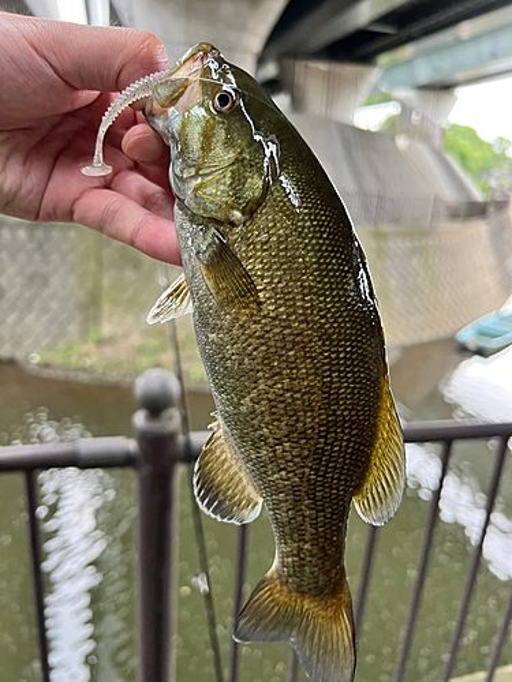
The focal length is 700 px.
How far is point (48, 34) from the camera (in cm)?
31.8
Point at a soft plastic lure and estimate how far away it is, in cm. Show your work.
Location: (144, 90)
Opposite edges: (82, 168), (205, 44)
Span in the image = sqrt((205 - 82)^2 + (168 - 44)^2) = 175 px
Physical span: about 7.0 cm
Distance from the camera = focal length * physical span / span in the image = 700 * 7.0 / 175 = 28.0 cm
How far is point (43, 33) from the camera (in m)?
0.32
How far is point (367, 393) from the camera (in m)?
0.28
